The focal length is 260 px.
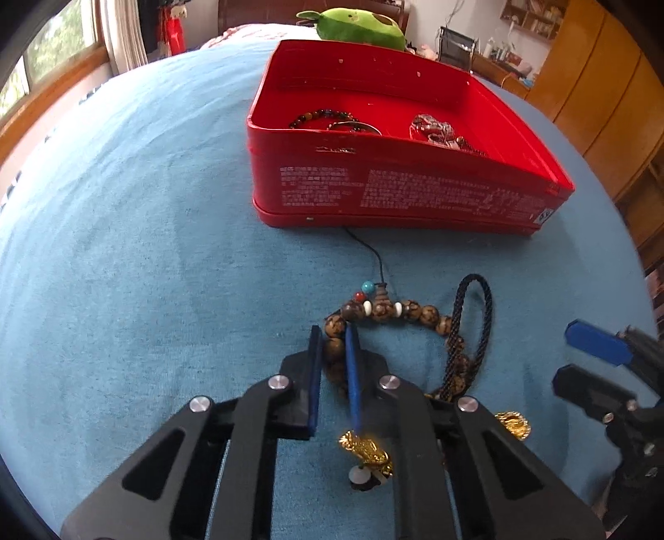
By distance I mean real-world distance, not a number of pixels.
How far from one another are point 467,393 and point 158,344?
174mm

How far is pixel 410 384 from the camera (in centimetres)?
7.7

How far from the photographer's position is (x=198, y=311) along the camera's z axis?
0.121 m

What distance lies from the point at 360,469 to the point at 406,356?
0.064 meters

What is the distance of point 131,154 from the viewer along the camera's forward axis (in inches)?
6.78

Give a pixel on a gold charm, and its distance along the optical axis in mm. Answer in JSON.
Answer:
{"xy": [365, 451], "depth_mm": 99}

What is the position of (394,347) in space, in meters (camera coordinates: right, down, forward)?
(0.032, 0.039, 0.128)

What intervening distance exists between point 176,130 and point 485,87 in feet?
1.170

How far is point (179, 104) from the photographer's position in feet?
0.717

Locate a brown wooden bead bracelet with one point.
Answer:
(399, 311)

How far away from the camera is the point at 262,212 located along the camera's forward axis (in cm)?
14.2

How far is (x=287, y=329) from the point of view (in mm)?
125

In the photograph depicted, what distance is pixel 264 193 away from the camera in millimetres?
129

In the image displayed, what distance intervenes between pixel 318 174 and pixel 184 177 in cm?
11.9

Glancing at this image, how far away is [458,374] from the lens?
0.399 feet

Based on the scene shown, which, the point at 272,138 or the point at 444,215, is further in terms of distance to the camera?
the point at 444,215

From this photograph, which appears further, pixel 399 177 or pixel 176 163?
pixel 176 163

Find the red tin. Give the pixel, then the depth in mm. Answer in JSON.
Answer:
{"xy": [399, 195], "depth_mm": 135}

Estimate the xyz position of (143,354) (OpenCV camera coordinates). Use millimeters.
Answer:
(-103, 44, 105)

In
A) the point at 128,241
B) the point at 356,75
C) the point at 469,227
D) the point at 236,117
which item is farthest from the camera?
the point at 356,75
